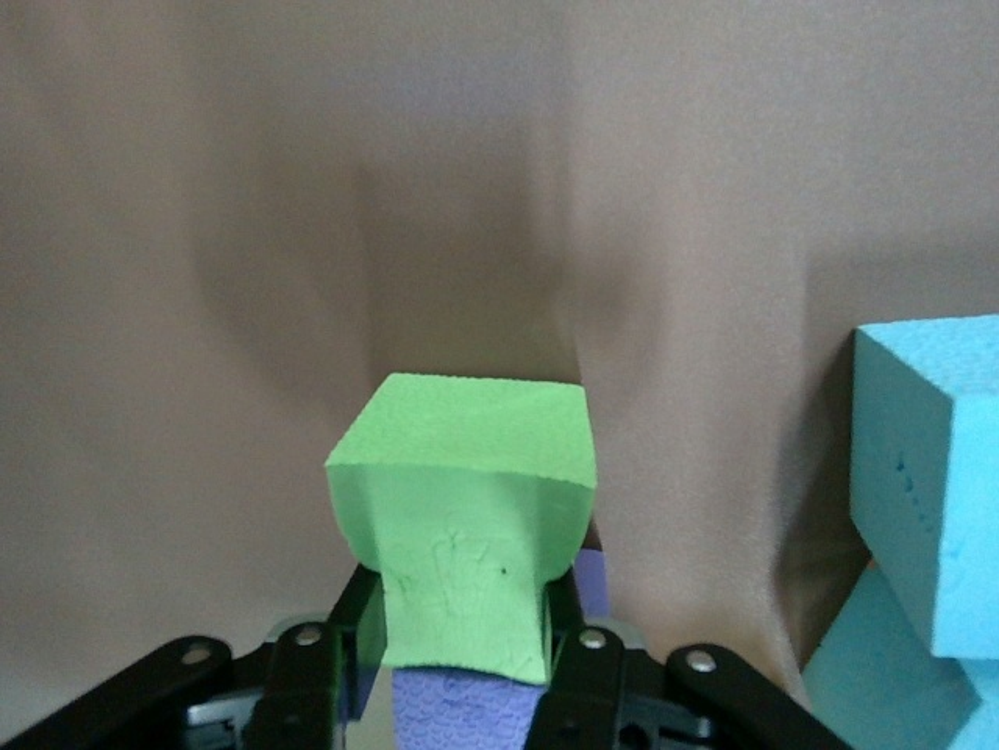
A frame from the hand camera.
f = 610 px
(1) If you read the image row by row starting at the top edge, which of the light blue block at (882,694) or the green block at (462,477) comes up first?
1. the light blue block
2. the green block
Solution: 2
(2) If a text caption were centered exactly between the green block at (462,477) and the light blue block at (882,694), on which side of the caption would the light blue block at (882,694) be: right or left?
1. right
2. left
Solution: 1
(3) Should a rope on the light blue block at (882,694) be pulled rightwards to centre it in the frame?
1. yes
2. no
Solution: 2
